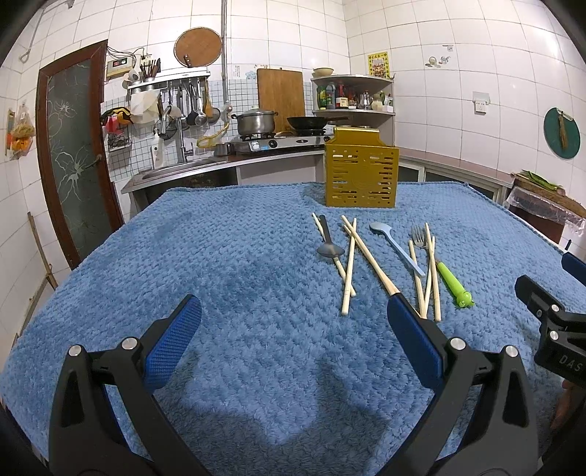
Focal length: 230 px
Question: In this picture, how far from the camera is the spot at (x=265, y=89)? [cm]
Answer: 153.5 centimetres.

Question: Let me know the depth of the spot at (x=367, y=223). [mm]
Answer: 387 millimetres.

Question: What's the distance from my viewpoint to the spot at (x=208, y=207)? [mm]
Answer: 489 millimetres.

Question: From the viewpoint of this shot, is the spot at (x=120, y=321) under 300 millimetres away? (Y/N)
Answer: Y.

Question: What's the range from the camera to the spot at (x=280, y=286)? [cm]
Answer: 24.8 centimetres.

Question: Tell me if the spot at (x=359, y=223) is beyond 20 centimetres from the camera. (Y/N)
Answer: Y.

